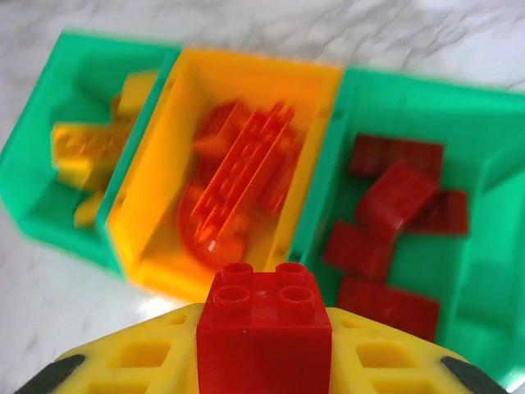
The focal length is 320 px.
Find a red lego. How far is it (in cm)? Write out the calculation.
Pixel: (265, 328)
Edge pixels: (197, 328), (330, 328)
Size in the image = 330 - 197 = 133 px
Physical size ≈ 2.9 cm
Depth = focal length · physical size / size in the image = 320 · 2.9 / 133 = 7.0 cm
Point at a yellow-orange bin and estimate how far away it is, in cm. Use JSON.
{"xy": [207, 78], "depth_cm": 24.8}
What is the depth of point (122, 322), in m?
0.28
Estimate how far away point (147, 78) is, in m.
0.26
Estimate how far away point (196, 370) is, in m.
0.07
